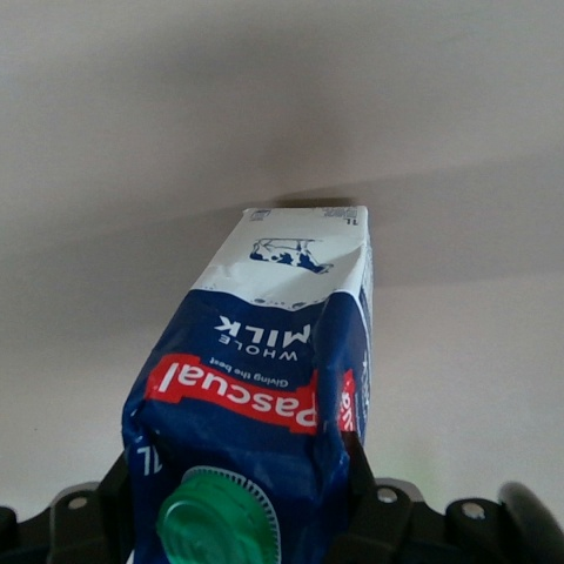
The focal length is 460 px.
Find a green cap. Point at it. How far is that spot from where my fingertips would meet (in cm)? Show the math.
Where the fingertips would meet: pixel (245, 449), depth ≈ 16.4 cm
Green cap: pixel (216, 517), depth ≈ 10.7 cm
Forward = object depth - fingertip depth = 10.7 - 16.4 = -5.7 cm
Right of the fingertips ≈ -0.3 cm
Down from the fingertips ≈ -0.5 cm
Total distance = √(forward² + right² + down²) = √((-5.7)² + (-0.3)² + (-0.5)²) = 5.7 cm
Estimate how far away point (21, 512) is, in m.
0.595
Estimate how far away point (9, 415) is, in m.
0.469
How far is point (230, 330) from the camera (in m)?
0.148
